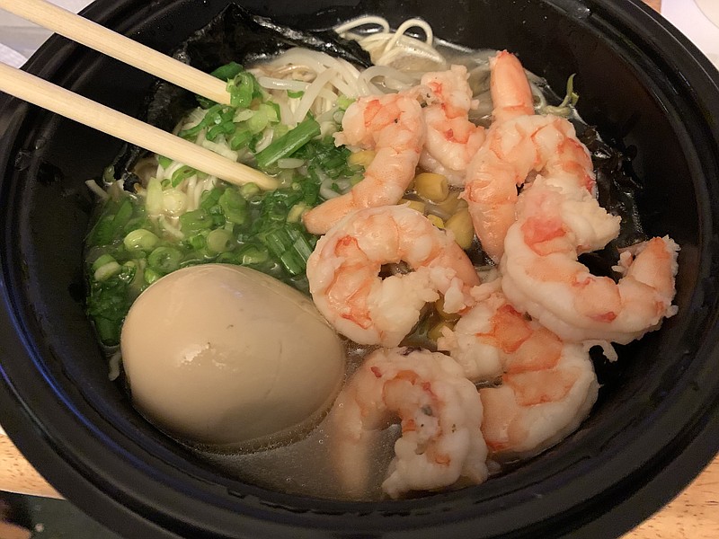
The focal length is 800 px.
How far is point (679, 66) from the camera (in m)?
0.202
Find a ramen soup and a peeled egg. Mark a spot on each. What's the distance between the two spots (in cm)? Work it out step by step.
Ramen soup: at (374, 269), depth ≈ 19.6 cm
Peeled egg: at (228, 356), depth ≈ 18.8 cm
Offset across the image ≈ 4.0 cm
Depth offset = 19.6 − 18.8 = 0.8 cm
Straight-line distance = √(offset across the image² + depth offset²) = √(4.0² + 0.8²) = 4.1 cm
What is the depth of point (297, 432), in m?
0.199
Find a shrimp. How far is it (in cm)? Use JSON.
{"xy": [518, 155], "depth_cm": 20.4}
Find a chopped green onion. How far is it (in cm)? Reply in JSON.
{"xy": [288, 143], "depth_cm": 23.6}
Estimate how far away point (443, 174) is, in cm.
22.6
